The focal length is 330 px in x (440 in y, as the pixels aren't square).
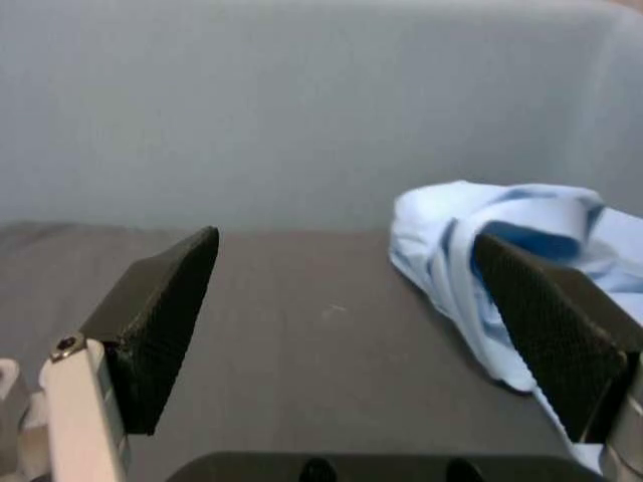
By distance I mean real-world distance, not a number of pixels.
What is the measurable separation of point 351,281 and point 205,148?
0.360 metres

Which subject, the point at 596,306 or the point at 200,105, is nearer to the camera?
the point at 596,306

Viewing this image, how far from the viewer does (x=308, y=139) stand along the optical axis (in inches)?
25.64

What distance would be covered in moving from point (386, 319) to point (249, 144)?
38.3cm

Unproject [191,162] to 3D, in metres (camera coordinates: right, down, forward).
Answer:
(-0.255, -0.121, 0.646)

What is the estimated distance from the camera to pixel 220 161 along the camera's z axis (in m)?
0.651

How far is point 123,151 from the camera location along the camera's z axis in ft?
2.072

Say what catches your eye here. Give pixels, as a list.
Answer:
- shirt (428, 227)

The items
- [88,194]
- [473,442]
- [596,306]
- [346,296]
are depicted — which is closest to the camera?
[596,306]

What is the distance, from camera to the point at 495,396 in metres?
0.351

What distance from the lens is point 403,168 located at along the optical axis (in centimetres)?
68.3

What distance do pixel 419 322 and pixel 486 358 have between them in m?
0.090

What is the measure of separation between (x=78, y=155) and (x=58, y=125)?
5.0 centimetres

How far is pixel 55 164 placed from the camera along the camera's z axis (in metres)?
0.627

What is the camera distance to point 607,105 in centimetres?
65.4

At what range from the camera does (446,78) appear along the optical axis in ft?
2.093

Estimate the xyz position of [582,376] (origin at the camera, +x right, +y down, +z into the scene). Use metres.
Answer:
(0.066, 0.025, 0.080)

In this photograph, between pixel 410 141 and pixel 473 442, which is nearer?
pixel 473 442
